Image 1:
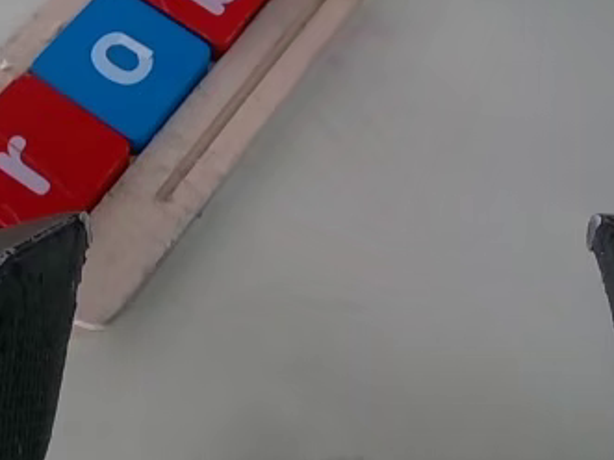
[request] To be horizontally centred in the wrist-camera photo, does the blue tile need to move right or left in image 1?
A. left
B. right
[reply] B
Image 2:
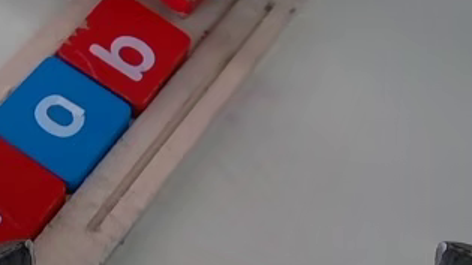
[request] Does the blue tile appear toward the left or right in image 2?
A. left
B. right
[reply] A
